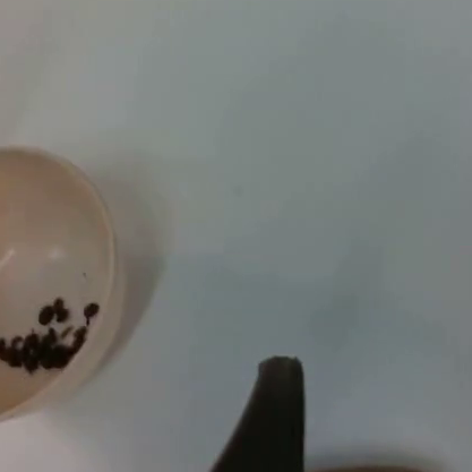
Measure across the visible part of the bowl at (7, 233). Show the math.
Actual span ≈ 13.7 cm
Edges: (11, 148), (11, 417)
Span in pixels = 417 - 148 = 269 px
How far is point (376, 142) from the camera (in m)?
0.399
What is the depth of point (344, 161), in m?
0.399
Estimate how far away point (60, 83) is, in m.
0.459
